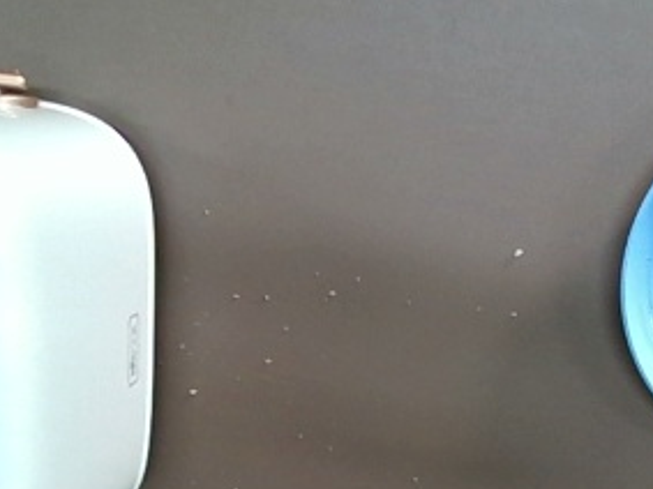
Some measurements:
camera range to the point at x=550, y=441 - 489 millimeters
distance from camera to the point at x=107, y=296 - 433 millimeters
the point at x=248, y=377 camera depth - 510 millimeters
